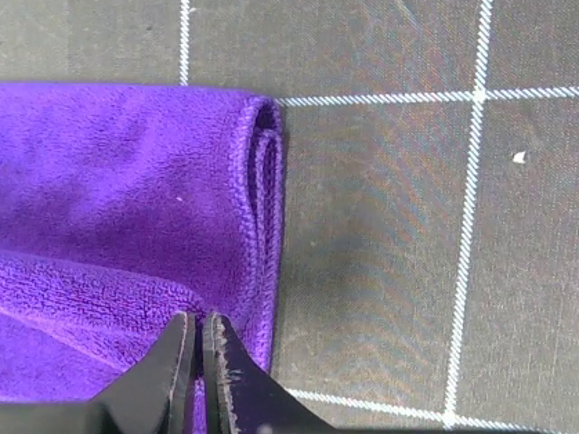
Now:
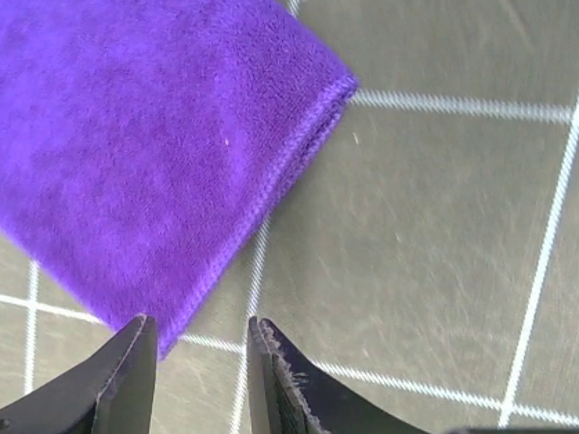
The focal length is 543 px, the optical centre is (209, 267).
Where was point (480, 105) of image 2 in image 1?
[376, 95]
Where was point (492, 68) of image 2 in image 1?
[383, 55]
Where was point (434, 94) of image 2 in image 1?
[329, 90]
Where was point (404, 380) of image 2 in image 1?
[338, 394]
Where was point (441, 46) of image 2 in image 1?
[329, 39]
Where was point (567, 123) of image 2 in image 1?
[468, 101]
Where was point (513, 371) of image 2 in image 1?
[450, 377]
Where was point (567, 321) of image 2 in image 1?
[500, 318]
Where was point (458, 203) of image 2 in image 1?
[368, 201]
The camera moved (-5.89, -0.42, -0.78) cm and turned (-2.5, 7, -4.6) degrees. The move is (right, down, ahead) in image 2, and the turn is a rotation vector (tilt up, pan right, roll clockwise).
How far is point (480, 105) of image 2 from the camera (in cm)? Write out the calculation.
In image 1: (376, 95)
Lens distortion: small
Without the rotation = (376, 95) rotated by (2.5, -7, 4.6) degrees = (321, 86)
Parallax in x = 321 - 480 = -159 px
Pixels from centre = 321 - 209 = 112 px
Depth = (focal length * move right - pixels from centre * move ahead) / parallax = (543 * (-5.89) - 112 * (-0.78)) / (-159) = (-3198.27 - (-87.36)) / (-159) = -3110.91 / (-159) = 19.6 cm
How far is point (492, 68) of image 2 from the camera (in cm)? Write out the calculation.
In image 1: (383, 55)
Lens distortion: small
Without the rotation = (383, 55) rotated by (2.5, -7, 4.6) degrees = (332, 47)
Parallax in x = 332 - 492 = -160 px
Pixels from centre = 332 - 209 = 123 px
Depth = (focal length * move right - pixels from centre * move ahead) / parallax = (543 * (-5.89) - 123 * (-0.78)) / (-160) = (-3198.27 - (-95.94)) / (-160) = -3102.33 / (-160) = 19.4 cm
